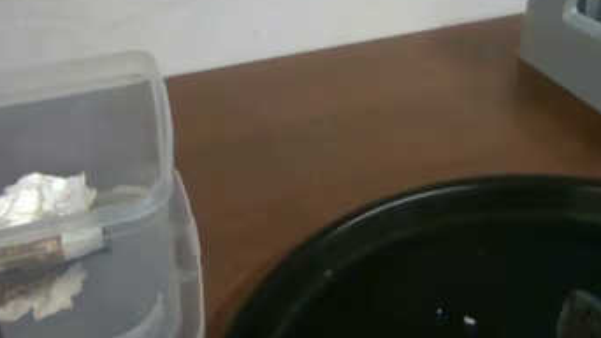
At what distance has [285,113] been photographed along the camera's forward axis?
53.1 centimetres

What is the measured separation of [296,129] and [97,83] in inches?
7.09

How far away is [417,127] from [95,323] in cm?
30.3

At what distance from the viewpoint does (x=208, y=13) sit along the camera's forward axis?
59.4cm

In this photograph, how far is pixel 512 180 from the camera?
0.385 meters

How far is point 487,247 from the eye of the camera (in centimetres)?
35.7

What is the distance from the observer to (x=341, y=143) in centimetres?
48.0

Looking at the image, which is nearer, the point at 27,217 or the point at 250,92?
the point at 27,217

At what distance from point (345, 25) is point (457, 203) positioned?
33.4 centimetres

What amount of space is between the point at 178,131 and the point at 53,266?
22.4cm

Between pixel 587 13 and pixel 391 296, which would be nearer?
pixel 391 296

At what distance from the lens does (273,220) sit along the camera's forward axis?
1.321 feet

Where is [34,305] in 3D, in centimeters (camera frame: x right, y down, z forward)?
(-14.8, 7.5, 31.7)

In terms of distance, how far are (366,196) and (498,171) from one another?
10.3cm

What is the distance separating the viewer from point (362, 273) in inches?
13.57

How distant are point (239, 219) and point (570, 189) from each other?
22.1cm

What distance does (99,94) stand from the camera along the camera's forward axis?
39.5cm

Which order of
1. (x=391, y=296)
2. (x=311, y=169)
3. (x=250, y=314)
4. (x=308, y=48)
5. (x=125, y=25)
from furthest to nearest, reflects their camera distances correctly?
1. (x=308, y=48)
2. (x=125, y=25)
3. (x=311, y=169)
4. (x=391, y=296)
5. (x=250, y=314)

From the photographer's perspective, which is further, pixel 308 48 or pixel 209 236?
pixel 308 48

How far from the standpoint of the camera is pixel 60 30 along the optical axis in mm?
558

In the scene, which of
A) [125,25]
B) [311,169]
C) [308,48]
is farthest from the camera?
[308,48]

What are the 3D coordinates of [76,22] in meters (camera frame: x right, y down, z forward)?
(-0.227, -0.148, 0.559)

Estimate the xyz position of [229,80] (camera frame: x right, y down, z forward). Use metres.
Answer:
(-0.076, -0.095, 0.599)
